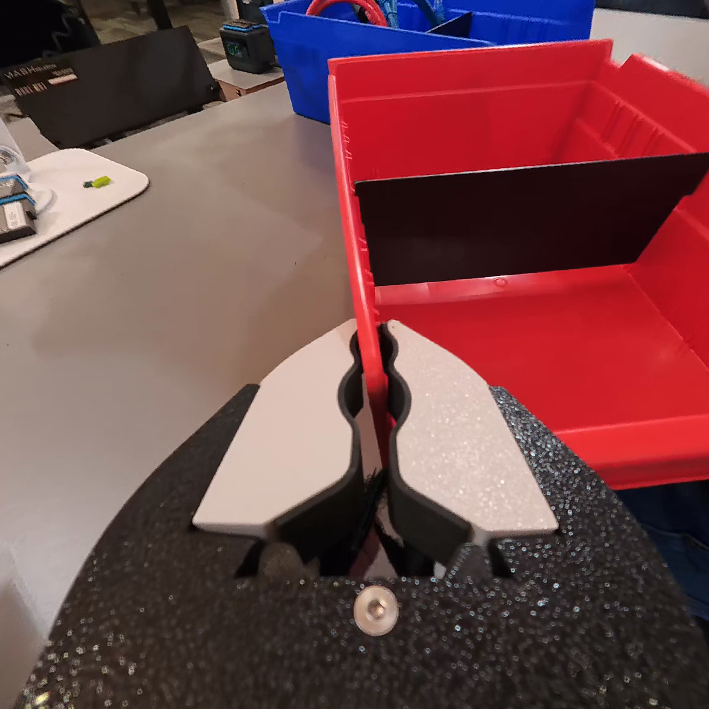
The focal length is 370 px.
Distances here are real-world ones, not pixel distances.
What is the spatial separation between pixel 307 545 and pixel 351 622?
0.02 m

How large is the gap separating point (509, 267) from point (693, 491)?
0.779 ft

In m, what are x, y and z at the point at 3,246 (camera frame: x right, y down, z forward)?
(-0.297, -0.092, 0.333)

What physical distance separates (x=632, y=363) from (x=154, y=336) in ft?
1.00

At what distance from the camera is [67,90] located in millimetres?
503

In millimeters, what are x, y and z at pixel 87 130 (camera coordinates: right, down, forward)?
(-359, -305, 523)

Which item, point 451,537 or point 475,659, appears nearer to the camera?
point 475,659

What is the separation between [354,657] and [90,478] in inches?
8.22

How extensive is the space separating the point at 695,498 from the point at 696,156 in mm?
254

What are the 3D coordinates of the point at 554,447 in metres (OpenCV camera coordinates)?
(0.043, 0.020, 0.076)

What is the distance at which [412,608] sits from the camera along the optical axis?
50 mm

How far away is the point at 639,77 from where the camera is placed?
0.772 feet

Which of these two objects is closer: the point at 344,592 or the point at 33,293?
the point at 344,592

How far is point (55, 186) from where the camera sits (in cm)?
39.5

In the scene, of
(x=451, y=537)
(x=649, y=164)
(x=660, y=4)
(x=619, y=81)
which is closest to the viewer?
(x=451, y=537)

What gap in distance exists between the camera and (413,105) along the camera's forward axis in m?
0.29

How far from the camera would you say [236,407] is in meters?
0.09

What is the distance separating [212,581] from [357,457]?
3.2 cm

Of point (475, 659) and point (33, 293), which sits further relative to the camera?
point (33, 293)

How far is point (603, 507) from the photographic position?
65 millimetres

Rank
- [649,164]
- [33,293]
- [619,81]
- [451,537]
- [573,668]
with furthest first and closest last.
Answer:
[33,293]
[619,81]
[649,164]
[451,537]
[573,668]

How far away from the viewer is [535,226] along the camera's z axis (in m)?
0.22

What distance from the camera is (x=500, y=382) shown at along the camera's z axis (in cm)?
21.1
